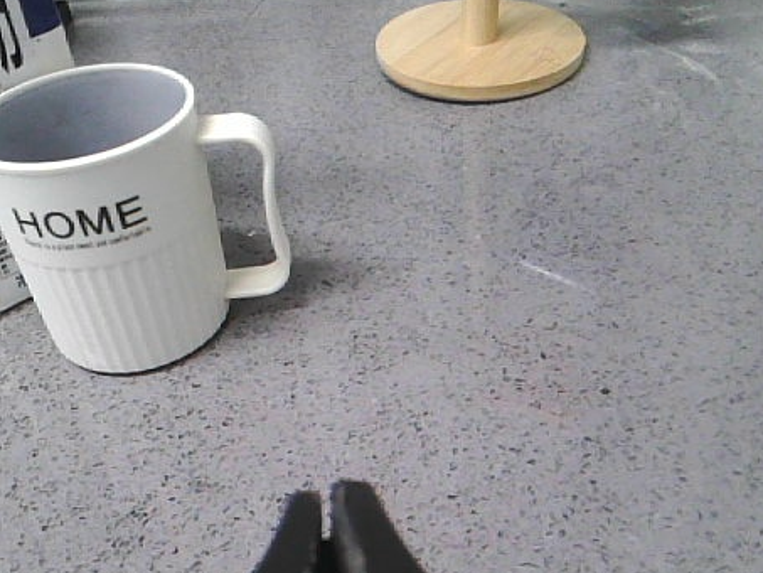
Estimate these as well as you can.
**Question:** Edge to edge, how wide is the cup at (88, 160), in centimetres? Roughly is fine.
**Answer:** Maybe 10 cm.

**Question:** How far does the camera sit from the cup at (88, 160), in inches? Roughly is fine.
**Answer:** Roughly 11 in.

